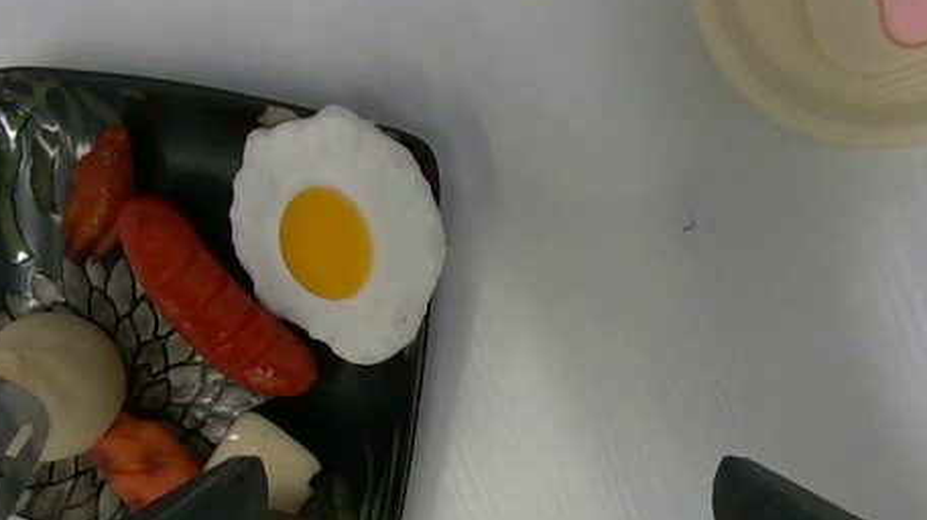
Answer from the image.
If this image were split down the middle into two tiles, which tile would lack the sausage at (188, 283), left or right?
Right
To centre the sausage, which direction would be counterproductive to pan, right or left?
Right
If this photo were flipped vertically, would the fried egg at (336, 226) appear on the right or left side of the gripper?
Left
Were the plate at (37, 118) exchanged with an item placed at the very middle of the picture, in which direction, left or right, would the plate at (37, 118) be carried?
Right
